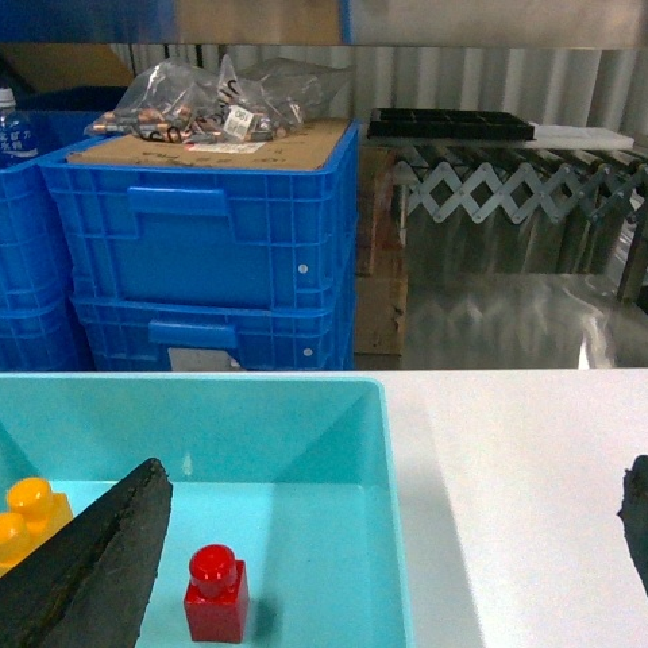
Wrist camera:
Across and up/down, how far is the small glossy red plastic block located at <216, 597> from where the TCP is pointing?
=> left by 8.0 cm and down by 21.3 cm
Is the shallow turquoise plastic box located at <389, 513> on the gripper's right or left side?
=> right
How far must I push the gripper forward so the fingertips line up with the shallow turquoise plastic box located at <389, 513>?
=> about 13.5 cm
